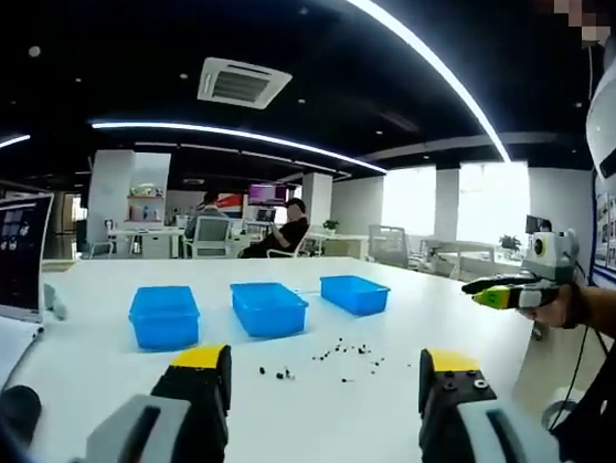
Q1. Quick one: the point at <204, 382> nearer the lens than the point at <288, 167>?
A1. Yes.

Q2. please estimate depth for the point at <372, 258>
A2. Approximately 238.0 cm.

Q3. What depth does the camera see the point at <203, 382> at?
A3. Approximately 6.8 cm.

